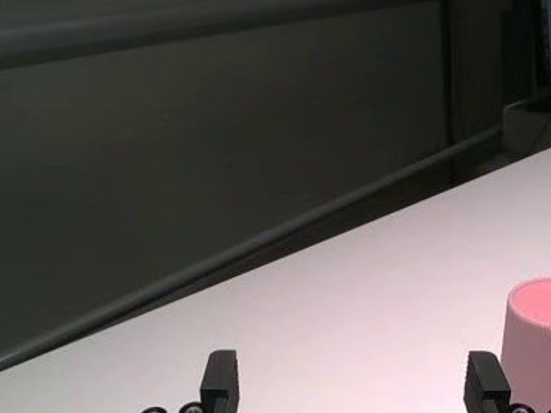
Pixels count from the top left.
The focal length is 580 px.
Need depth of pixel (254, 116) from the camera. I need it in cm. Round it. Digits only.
112
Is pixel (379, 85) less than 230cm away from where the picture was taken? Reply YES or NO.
YES
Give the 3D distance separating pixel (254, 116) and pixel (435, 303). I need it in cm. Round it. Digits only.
73
